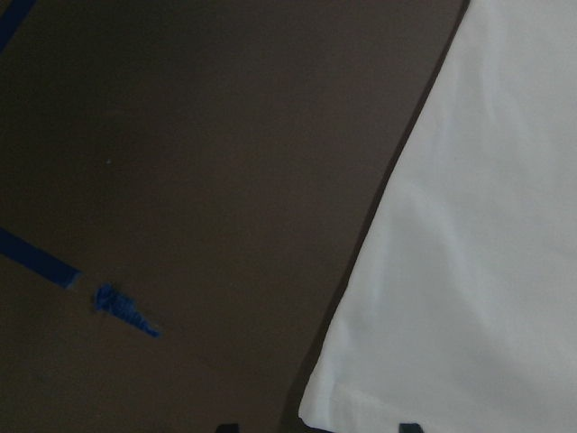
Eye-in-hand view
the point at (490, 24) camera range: 219 millimetres
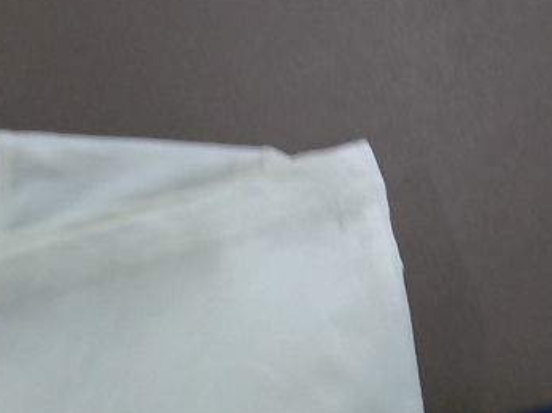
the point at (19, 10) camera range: 341 millimetres
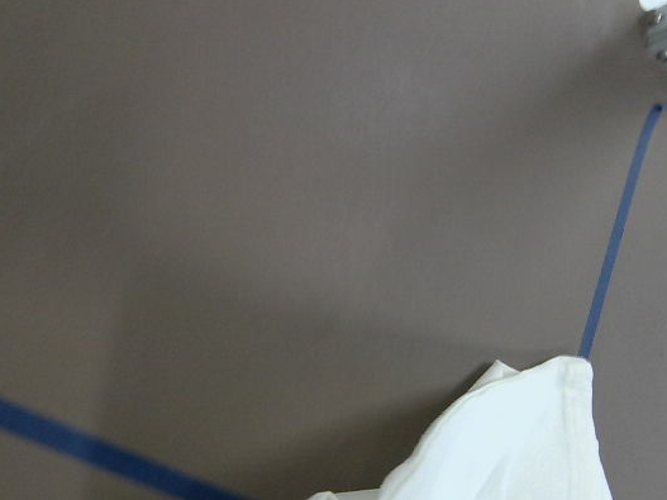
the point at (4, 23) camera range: 235 millimetres
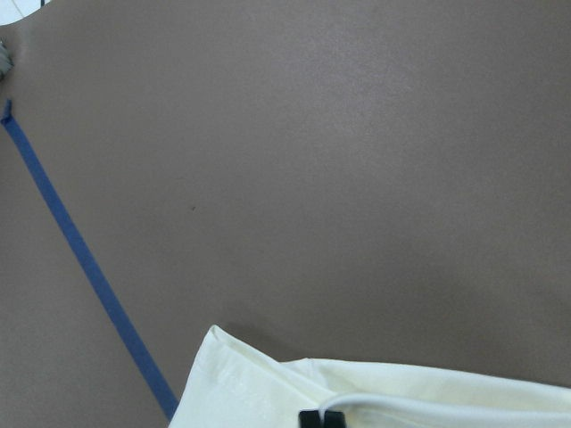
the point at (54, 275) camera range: 262 millimetres
